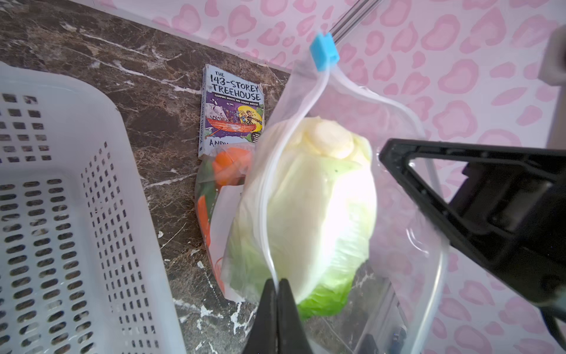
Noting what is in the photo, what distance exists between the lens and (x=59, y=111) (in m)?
0.175

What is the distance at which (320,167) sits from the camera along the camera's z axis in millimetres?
91

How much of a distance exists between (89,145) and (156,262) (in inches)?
5.21

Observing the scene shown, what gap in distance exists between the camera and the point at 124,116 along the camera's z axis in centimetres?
28.6

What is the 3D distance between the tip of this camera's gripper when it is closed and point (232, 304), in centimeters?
24.7

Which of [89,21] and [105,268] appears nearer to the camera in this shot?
[105,268]

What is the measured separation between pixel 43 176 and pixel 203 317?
23.9 cm

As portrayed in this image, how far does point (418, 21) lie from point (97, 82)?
2.282 ft

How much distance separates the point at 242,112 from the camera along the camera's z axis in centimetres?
40.9

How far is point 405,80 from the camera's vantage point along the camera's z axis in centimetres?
54.0

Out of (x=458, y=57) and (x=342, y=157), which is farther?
(x=458, y=57)

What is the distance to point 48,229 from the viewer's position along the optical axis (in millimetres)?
200

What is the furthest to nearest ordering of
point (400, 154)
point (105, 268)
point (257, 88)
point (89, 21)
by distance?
point (257, 88)
point (89, 21)
point (105, 268)
point (400, 154)

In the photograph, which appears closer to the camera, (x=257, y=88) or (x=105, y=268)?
(x=105, y=268)

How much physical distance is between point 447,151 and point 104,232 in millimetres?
293

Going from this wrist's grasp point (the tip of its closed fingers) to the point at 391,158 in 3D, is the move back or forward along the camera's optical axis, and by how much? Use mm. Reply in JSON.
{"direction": "forward", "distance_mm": 33}

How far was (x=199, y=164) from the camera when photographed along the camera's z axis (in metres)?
0.337

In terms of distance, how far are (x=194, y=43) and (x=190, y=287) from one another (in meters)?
0.441

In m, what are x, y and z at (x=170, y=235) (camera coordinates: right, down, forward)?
(-0.145, 0.076, 0.274)

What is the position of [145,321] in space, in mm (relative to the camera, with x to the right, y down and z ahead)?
(-111, 116, 169)

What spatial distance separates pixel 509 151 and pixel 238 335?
13.49 inches

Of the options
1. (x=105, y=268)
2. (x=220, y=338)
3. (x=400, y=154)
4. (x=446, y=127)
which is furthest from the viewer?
(x=446, y=127)

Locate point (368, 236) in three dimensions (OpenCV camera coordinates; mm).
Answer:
(47, 29, 101)

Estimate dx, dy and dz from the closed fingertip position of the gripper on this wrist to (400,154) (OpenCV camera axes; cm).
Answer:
(8.0, -6.4, 3.2)

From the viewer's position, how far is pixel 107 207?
0.191 metres

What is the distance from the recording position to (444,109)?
1.631ft

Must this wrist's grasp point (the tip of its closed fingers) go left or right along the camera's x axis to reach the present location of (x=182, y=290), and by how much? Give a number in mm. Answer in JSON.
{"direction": "left", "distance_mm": 122}
